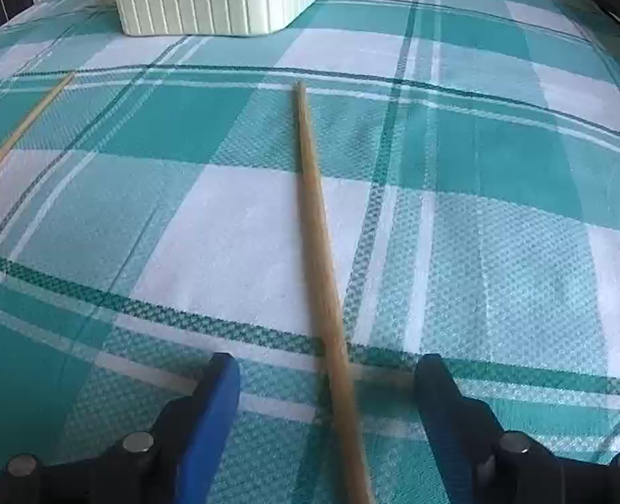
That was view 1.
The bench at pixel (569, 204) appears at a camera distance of seventeen centimetres.
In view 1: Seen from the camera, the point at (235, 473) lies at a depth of eleven centimetres.
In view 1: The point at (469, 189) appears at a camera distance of seventeen centimetres.
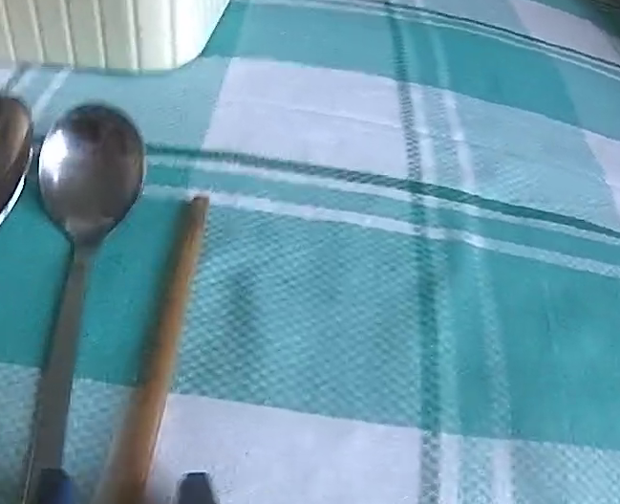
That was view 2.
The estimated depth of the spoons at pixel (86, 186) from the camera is seventeen centimetres.
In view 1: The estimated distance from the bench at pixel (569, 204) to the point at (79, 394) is twenty-two centimetres.
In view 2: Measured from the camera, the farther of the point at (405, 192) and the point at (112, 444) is the point at (405, 192).
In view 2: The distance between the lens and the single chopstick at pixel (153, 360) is fifteen centimetres.
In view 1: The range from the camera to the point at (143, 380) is twelve centimetres.
